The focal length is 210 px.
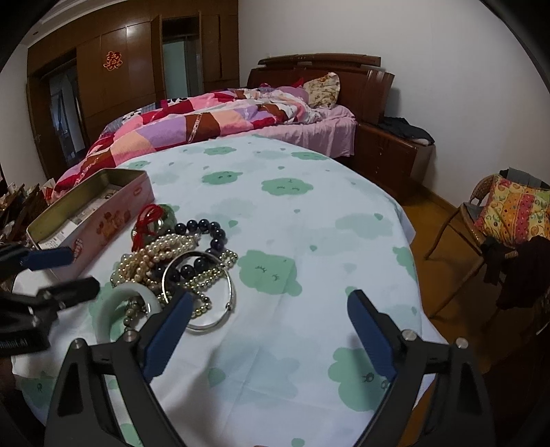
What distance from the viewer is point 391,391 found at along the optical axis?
1.64 inches

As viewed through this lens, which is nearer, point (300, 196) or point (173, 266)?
point (173, 266)

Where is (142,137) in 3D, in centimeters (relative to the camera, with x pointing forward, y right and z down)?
(79.1, -59.3, -45.9)

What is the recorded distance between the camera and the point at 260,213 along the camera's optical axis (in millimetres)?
249

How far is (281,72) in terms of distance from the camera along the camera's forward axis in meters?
1.869

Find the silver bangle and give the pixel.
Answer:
(220,319)

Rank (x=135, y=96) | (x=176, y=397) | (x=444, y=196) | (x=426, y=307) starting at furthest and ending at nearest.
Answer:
(x=135, y=96) > (x=444, y=196) > (x=426, y=307) > (x=176, y=397)

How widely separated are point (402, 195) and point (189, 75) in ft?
12.594

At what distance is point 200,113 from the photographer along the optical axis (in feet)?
3.259

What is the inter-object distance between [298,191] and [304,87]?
1.790 m

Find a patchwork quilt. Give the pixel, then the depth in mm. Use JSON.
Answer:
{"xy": [212, 123], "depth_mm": 962}

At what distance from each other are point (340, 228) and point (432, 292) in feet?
3.127

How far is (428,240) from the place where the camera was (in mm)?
1036

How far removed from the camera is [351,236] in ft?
0.678

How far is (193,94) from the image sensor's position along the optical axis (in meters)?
2.961

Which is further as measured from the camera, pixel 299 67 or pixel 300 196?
pixel 299 67

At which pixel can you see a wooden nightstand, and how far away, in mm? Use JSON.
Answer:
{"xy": [384, 155], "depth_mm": 1246}

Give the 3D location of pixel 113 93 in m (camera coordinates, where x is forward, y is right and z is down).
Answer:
(1.875, -2.233, -2.042)

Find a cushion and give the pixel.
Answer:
(516, 209)

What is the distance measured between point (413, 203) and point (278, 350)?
1674 millimetres

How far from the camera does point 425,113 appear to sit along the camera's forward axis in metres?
1.083
